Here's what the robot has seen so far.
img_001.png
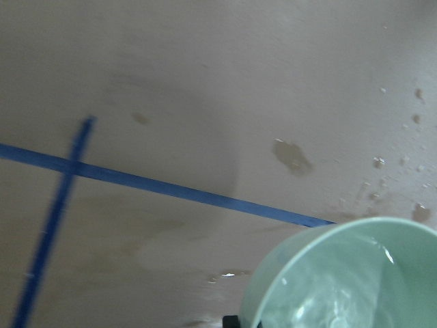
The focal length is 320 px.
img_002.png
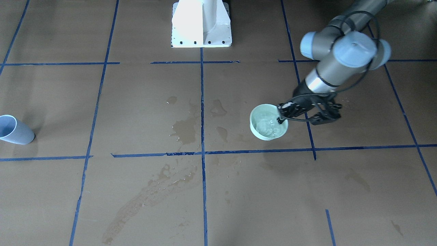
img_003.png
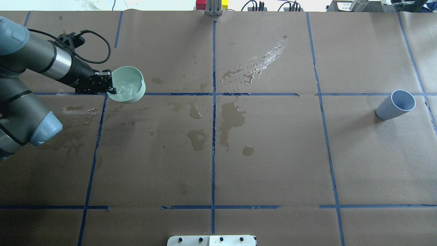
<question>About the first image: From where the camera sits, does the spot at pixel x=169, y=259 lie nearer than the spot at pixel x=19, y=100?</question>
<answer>nope</answer>
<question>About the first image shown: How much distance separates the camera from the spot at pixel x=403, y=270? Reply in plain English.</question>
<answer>The range from the camera to the spot at pixel x=403, y=270 is 7.8 inches.</answer>
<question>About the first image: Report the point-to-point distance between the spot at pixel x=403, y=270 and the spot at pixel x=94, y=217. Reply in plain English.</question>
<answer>distance from the spot at pixel x=403, y=270 to the spot at pixel x=94, y=217 is roughly 8.5 inches</answer>
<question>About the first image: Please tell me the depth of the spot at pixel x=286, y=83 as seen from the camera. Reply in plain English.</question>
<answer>The estimated depth of the spot at pixel x=286, y=83 from the camera is 11.6 inches.</answer>
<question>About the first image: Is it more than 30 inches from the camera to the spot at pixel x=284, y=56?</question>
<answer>nope</answer>
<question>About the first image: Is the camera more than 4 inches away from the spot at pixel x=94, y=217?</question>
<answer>yep</answer>
